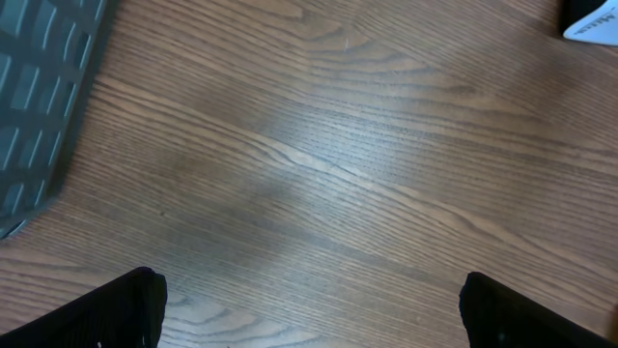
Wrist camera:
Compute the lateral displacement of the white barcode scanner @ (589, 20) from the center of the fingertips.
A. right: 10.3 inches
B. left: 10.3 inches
A
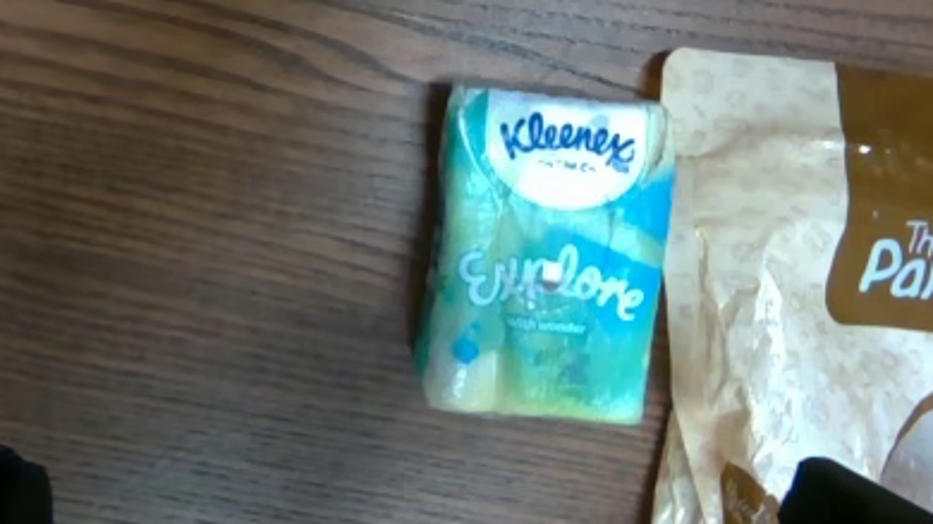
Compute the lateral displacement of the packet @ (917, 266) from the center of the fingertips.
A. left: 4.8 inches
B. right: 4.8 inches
B
